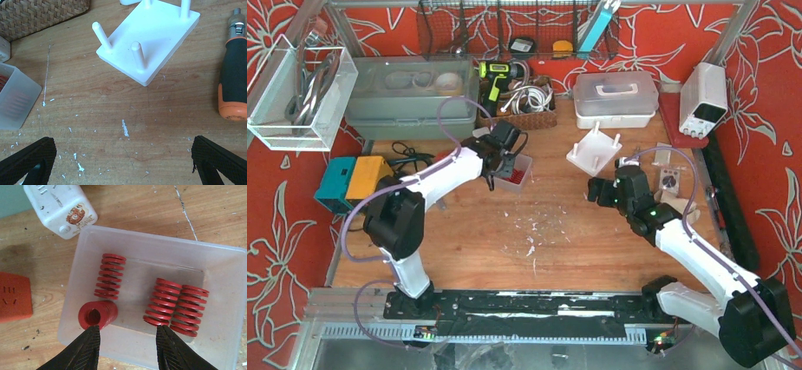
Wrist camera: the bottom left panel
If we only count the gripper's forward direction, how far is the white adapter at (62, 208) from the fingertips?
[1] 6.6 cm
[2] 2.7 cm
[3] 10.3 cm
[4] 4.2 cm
3
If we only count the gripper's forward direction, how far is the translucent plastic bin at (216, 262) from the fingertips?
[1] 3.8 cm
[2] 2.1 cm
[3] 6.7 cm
3
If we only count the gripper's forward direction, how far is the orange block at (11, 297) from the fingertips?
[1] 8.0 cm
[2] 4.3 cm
1
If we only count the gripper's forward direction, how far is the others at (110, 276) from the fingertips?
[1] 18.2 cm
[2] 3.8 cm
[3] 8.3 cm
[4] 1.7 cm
3
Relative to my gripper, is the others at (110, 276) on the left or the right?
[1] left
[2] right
1
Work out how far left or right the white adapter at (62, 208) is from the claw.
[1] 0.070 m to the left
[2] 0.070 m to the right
1
